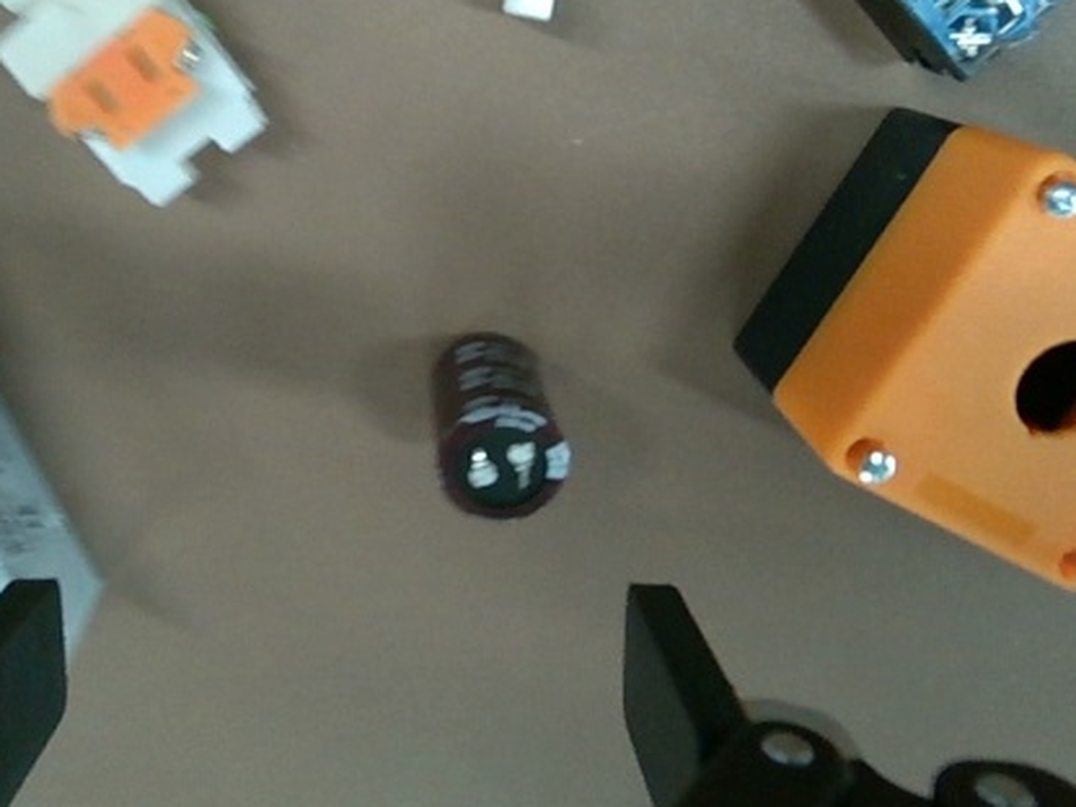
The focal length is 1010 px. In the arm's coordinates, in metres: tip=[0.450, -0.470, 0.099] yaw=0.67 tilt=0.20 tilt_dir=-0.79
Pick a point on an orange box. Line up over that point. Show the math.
Orange box: at (986, 345)
Going straight down, the gripper lands at: (358, 383)
Gap right in the picture ≈ 0.128 m
Gap up in the picture ≈ 0.031 m
Picture right, in the arm's axes = (cos(yaw), sin(yaw)) = (cos(0.67), sin(0.67)) = (0.784, 0.621)
Picture up, in the arm's axes = (-sin(yaw), cos(yaw)) = (-0.621, 0.784)
Move = gap right × picture right + gap up × picture up = 0.128 × (0.784, 0.621) + 0.031 × (-0.621, 0.784) = (0.081, 0.104) m
Target = tip + move = (0.450, -0.470) + (0.081, 0.104) = (0.531, -0.366) m
Length of the move = √(0.081² + 0.104²) = 0.132 m
Lined up already (within 0.02 m)? 0.132 ≥ 0.02, so no
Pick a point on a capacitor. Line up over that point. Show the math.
Capacitor: at (503, 428)
Going straight down, the gripper lands at: (358, 383)
Gap right in the picture ≈ 0.033 m
Gap up in the picture ≈ 0.007 m (measured in the arm's xy plane; from this camera angle, the point appears below the landing spot)
Picture right, in the arm's axes = (cos(yaw), sin(yaw)) = (cos(0.67), sin(0.67)) = (0.784, 0.621)
Picture up, in the arm's axes = (-sin(yaw), cos(yaw)) = (-0.621, 0.784)
Move = gap right × picture right + gap up × picture up = 0.033 × (0.784, 0.621) + 0.007 × (-0.621, 0.784) = (0.022, 0.026) m
Target = tip + move = (0.450, -0.470) + (0.022, 0.026) = (0.472, -0.444) m
Length of the move = √(0.022² + 0.026²) = 0.034 m
Lined up already (within 0.02 m)? 0.034 ≥ 0.02, so no
